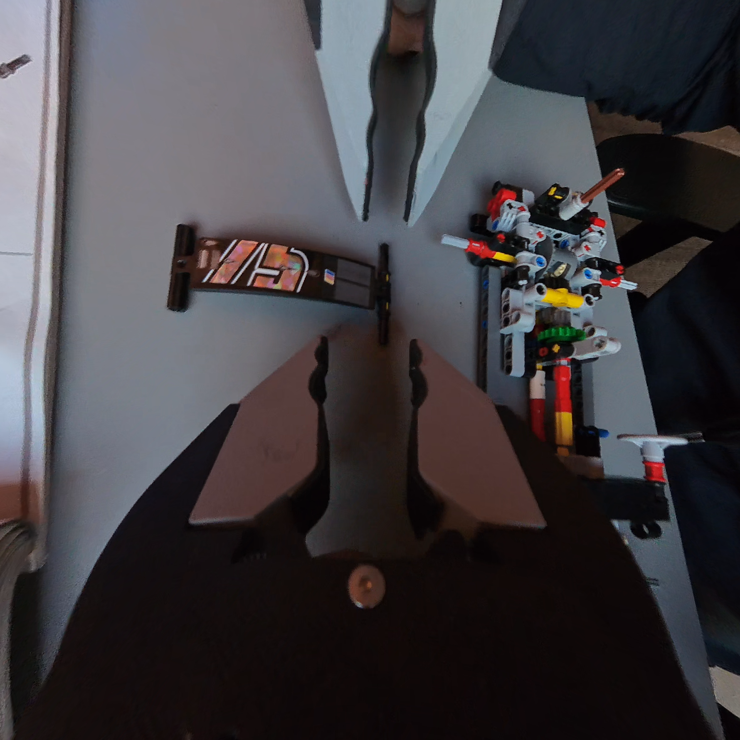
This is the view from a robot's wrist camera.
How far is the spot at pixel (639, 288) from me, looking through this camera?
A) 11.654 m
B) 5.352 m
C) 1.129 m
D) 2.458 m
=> C) 1.129 m
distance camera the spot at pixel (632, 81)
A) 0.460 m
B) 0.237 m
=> B) 0.237 m
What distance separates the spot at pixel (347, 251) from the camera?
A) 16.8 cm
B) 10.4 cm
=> A) 16.8 cm
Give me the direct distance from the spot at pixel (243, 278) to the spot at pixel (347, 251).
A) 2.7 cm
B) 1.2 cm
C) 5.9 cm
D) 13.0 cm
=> C) 5.9 cm
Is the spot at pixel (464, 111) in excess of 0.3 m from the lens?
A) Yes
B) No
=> B) No
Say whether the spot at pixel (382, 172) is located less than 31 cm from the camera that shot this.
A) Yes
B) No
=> A) Yes
